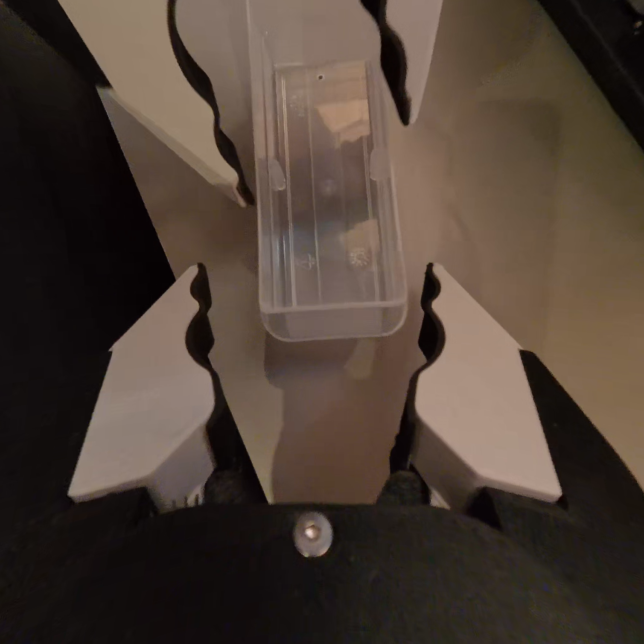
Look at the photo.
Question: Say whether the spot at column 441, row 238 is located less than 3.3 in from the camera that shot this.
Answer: no

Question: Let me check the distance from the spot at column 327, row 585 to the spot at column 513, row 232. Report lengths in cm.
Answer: 16.6

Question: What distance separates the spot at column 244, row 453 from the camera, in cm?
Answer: 17.4

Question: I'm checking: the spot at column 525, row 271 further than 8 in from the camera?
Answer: no

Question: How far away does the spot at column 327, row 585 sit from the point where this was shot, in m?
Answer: 0.047

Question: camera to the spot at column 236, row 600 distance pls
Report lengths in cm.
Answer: 4.6

